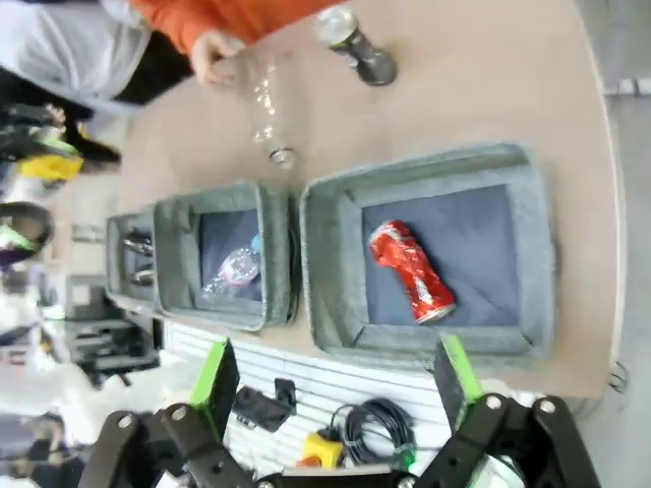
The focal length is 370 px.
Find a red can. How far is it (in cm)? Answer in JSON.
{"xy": [412, 271], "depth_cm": 42.0}
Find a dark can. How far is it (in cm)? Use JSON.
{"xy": [356, 42], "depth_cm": 39.4}
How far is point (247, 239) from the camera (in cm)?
63.7
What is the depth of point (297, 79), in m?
0.582
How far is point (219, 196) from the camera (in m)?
0.619
